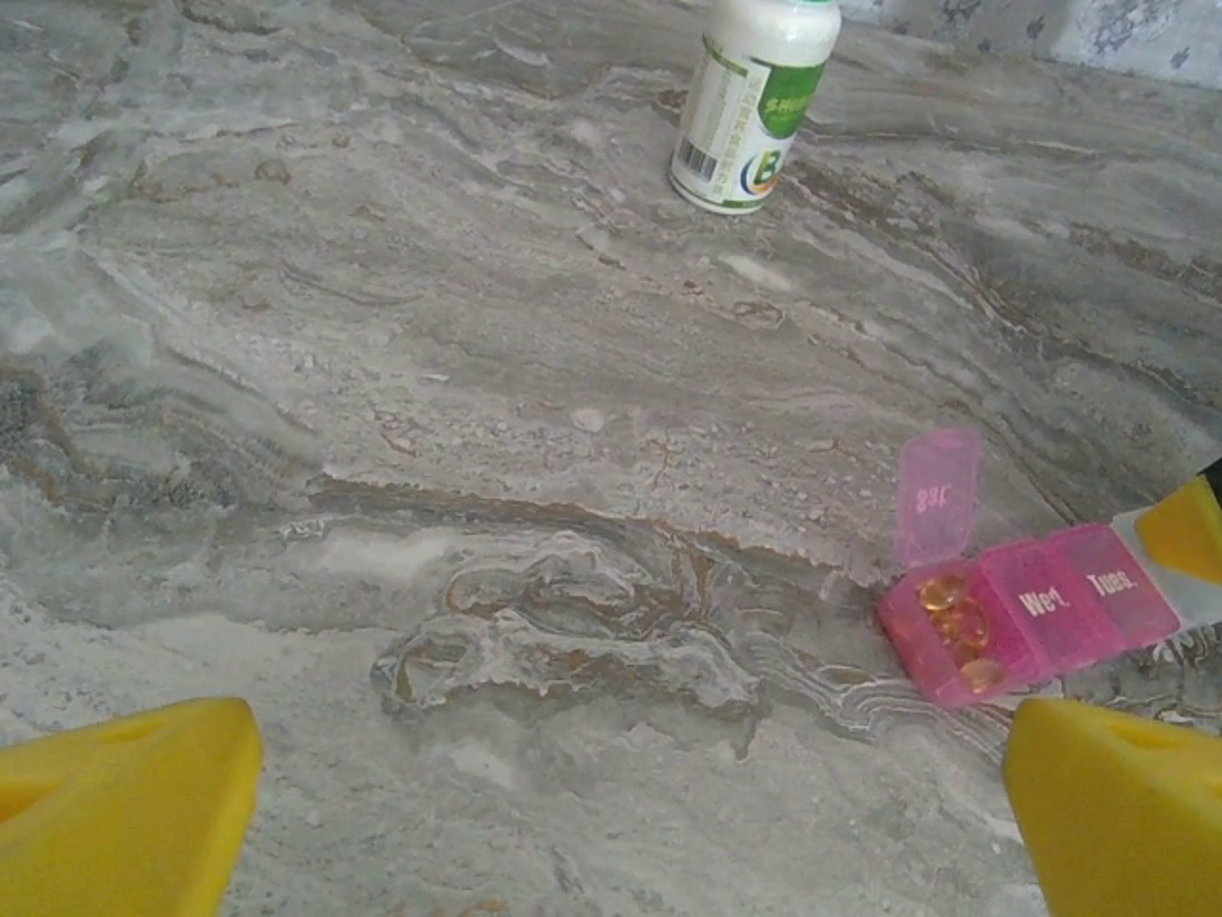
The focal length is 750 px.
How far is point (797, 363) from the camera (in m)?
0.292
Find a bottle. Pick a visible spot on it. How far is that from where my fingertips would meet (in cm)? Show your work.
Where the fingertips would meet: at (630, 741), depth ≈ 9.3 cm
Bottle: at (766, 56), depth ≈ 27.8 cm
Ahead = object depth − fingertip depth = 27.8 − 9.3 = 18.5 cm
Right of the fingertips ≈ 5.3 cm
Down from the fingertips ≈ -18.6 cm
Distance = √(ahead² + right² + down²) = √(18.5² + 5.3² + (-18.6)²) = 26.8 cm
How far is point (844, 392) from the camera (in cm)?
28.8
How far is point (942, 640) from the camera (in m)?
0.209
